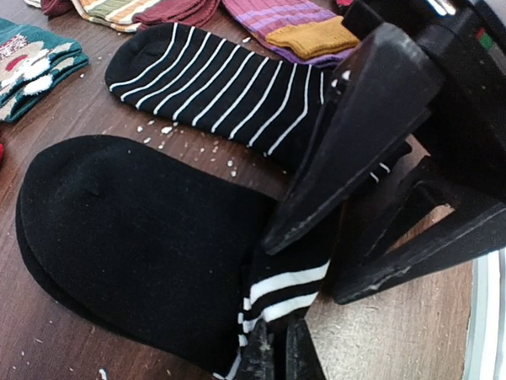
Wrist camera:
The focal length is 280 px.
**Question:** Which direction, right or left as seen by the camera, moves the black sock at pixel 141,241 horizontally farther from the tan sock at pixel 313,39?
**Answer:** left

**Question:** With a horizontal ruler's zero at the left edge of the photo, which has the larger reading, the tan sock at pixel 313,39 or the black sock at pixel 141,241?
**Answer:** the tan sock

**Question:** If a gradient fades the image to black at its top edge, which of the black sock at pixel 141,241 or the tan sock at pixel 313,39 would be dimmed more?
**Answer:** the tan sock

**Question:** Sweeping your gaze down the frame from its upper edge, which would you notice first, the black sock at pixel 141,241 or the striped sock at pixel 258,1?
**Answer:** the striped sock

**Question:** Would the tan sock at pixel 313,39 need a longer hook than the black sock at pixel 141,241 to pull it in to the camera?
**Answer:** yes

